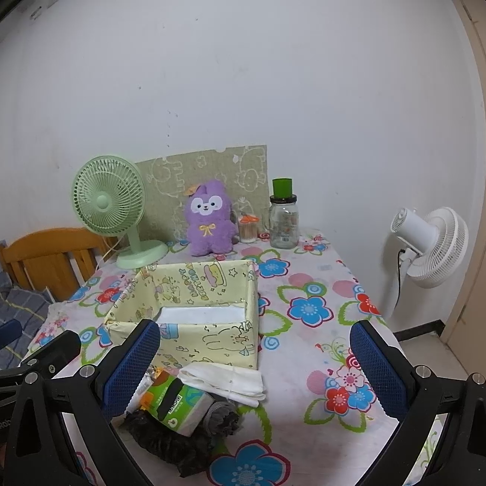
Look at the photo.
Horizontal direction for moving the yellow cartoon-print box located at 203,306 to the white floor fan located at 435,240? (left/right)
Right.

Compared with the green desk fan located at 107,191, is the white cloth located at 236,383 further right or left in the photo?
Right.

To get the purple plush over to the green desk fan located at 107,191, would it have to go right or left in the image?
Left.

The purple plush remains still. In the picture, must the white cloth located at 236,383 travel down or up to get to it?
Up.

Is the measured width of the purple plush above 0.06 metres?
Yes.

If a person carried the white cloth located at 236,383 to the white floor fan located at 435,240, would they be moving it farther from the camera or closer to the camera?
Farther.

